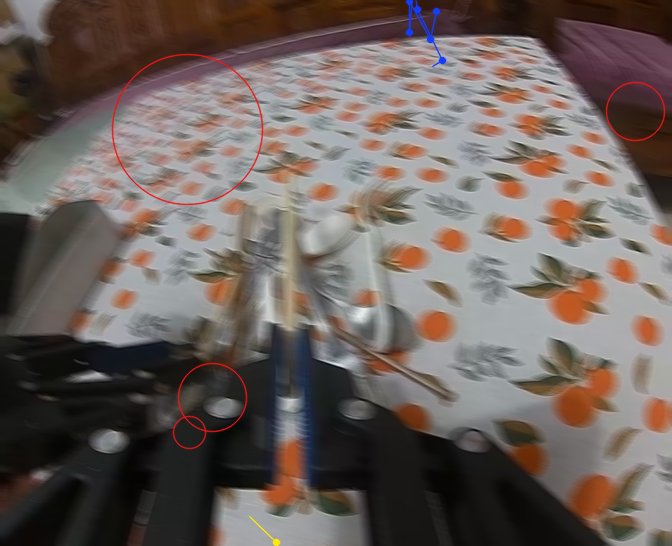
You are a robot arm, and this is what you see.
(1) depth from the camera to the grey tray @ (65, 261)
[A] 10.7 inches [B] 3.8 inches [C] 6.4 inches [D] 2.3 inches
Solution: [A] 10.7 inches
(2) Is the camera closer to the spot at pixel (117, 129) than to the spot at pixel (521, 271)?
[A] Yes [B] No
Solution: [B] No
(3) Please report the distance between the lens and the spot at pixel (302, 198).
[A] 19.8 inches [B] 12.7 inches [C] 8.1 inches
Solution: [B] 12.7 inches
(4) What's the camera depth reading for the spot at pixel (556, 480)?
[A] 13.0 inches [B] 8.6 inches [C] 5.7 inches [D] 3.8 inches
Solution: [C] 5.7 inches
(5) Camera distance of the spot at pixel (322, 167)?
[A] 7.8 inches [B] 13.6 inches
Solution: [B] 13.6 inches
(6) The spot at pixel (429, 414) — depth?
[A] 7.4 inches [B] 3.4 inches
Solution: [A] 7.4 inches
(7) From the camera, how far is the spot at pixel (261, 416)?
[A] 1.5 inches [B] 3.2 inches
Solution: [B] 3.2 inches
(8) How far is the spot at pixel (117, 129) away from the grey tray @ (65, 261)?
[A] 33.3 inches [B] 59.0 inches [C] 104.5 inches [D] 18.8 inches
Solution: [D] 18.8 inches
